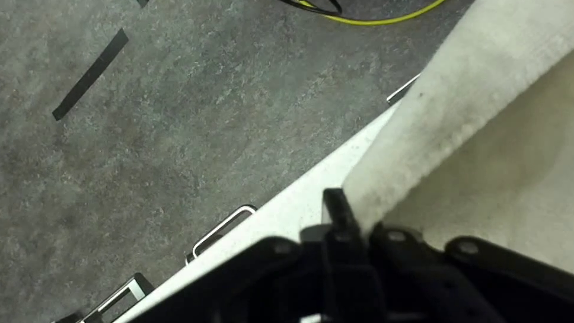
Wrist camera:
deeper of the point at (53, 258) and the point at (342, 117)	The point at (53, 258)
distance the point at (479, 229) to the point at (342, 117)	1022 mm
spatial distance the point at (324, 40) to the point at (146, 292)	809 mm
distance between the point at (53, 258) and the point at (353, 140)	2058 mm
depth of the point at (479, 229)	253 mm
